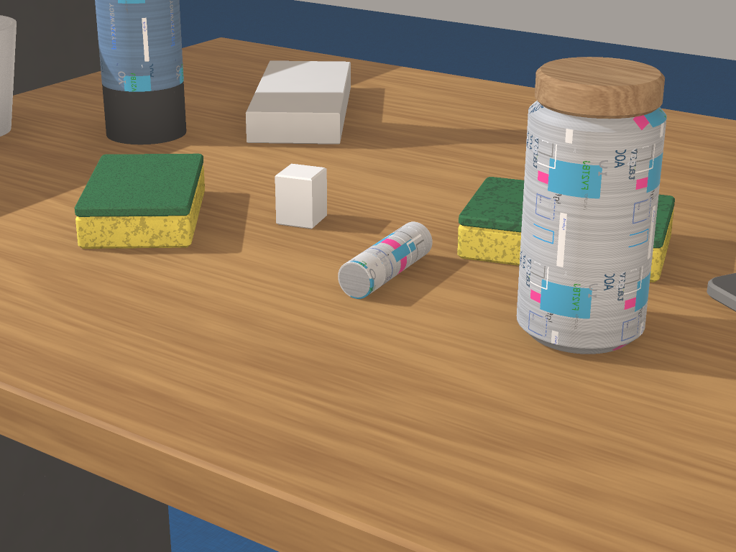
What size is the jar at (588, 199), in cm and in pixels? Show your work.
Real size: about 14.1 cm
Edge pixels: (573, 352), (603, 57)
Apparent size = sqrt((603 - 573)^2 + (352 - 57)^2) = 297 px
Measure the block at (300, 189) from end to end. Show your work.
Real size: about 3.9 cm
Edge pixels: (300, 164), (300, 227)
Apparent size = 227 - 164 = 63 px
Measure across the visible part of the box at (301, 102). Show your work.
Real size: about 7.4 cm
Edge pixels: (251, 101), (347, 103)
Apparent size = sqrt((347 - 251)^2 + (103 - 101)^2) = 96 px
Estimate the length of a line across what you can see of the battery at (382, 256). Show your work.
Real size: about 2.0 cm
Edge pixels: (374, 244), (395, 275)
Apparent size = sqrt((395 - 374)^2 + (275 - 244)^2) = 37 px
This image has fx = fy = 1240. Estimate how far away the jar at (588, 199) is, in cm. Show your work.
Distance from the camera = focal length * real size / apparent size = 1240 * 14.1 / 297 = 58.9 cm
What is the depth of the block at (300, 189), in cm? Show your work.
Distance from the camera = focal length * real size / apparent size = 1240 * 3.9 / 63 = 76.8 cm
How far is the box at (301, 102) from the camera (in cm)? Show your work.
Distance from the camera = focal length * real size / apparent size = 1240 * 7.4 / 96 = 95.6 cm
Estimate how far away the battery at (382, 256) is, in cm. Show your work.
Distance from the camera = focal length * real size / apparent size = 1240 * 2.0 / 37 = 67.0 cm
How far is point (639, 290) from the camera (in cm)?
59.1
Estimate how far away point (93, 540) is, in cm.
145.3
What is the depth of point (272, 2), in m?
6.239
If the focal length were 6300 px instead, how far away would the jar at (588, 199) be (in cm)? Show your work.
Distance from the camera = focal length * real size / apparent size = 6300 * 14.1 / 297 = 299.1 cm
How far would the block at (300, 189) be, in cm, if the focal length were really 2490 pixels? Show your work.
Distance from the camera = focal length * real size / apparent size = 2490 * 3.9 / 63 = 154.1 cm
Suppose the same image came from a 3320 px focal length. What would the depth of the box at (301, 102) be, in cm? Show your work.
Distance from the camera = focal length * real size / apparent size = 3320 * 7.4 / 96 = 255.9 cm
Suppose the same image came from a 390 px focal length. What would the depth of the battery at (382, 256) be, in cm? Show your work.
Distance from the camera = focal length * real size / apparent size = 390 * 2.0 / 37 = 21.1 cm
